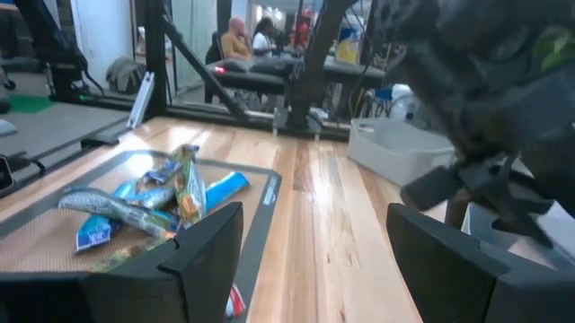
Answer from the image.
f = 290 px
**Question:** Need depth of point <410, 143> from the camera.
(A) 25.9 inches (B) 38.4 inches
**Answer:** A

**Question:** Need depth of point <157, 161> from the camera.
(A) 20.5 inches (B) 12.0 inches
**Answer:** A

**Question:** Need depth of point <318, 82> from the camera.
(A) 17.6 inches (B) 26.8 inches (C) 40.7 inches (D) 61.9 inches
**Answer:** B

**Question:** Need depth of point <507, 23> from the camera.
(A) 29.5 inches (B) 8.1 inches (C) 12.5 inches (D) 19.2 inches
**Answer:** B

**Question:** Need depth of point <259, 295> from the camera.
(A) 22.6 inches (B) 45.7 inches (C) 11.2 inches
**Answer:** C

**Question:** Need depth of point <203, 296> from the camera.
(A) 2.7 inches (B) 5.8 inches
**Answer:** A

